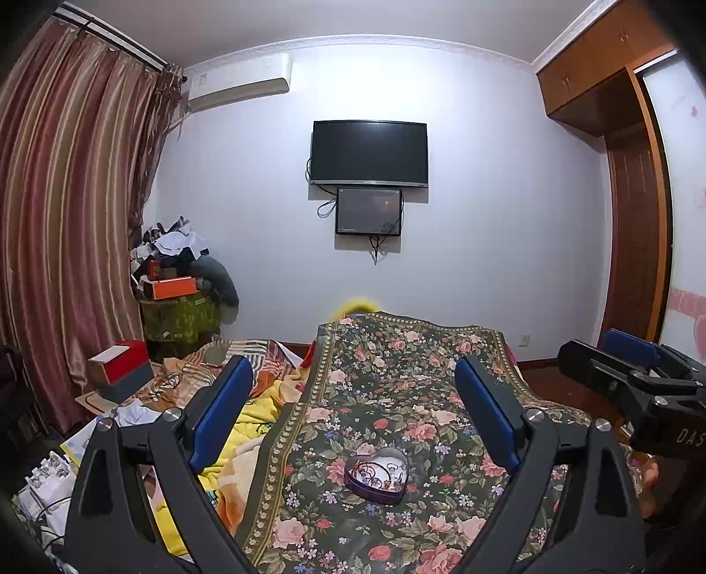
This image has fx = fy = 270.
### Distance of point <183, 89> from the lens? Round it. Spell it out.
One hundred fifty-four centimetres.

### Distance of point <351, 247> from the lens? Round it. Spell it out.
One hundred seventy-three centimetres.

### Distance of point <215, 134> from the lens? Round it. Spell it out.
One hundred sixty-four centimetres.

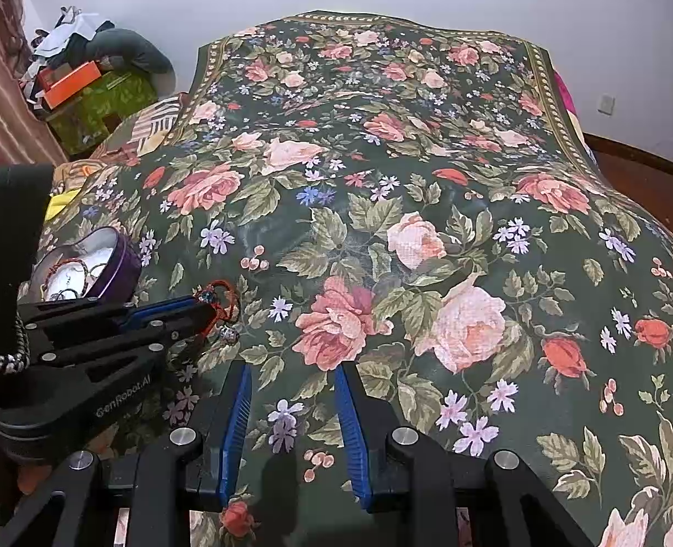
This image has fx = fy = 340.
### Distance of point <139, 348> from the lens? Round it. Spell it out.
Thirteen centimetres.

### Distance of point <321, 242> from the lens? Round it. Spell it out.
Twenty-one centimetres.

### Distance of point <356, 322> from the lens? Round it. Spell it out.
Eighteen centimetres.

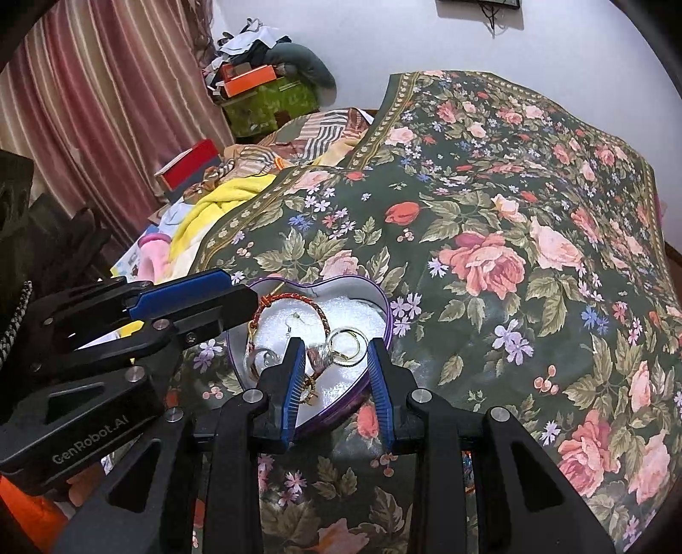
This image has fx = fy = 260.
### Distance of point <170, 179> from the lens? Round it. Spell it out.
Eighty-eight centimetres.

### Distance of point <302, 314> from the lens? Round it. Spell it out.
Sixteen centimetres.

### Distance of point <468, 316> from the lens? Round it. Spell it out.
Fourteen centimetres.

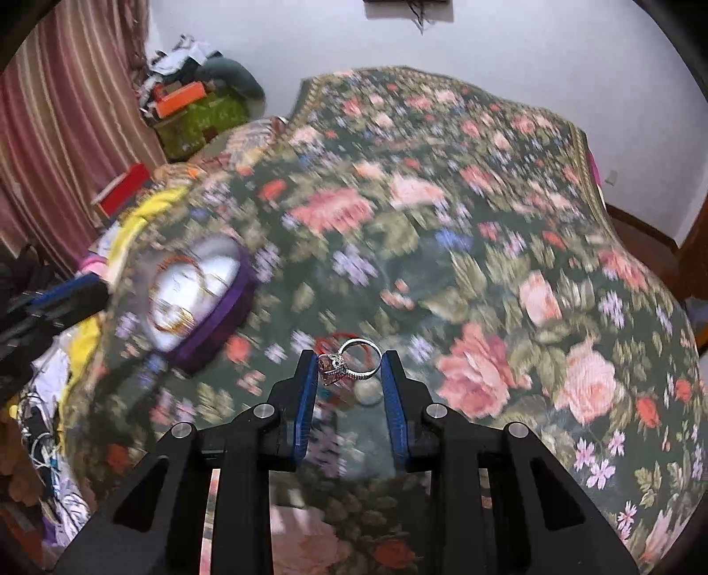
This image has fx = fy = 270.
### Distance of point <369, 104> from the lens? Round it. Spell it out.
Fifty-one centimetres.

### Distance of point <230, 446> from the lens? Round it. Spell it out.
Six centimetres.

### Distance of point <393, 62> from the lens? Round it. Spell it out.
Ninety-nine centimetres.

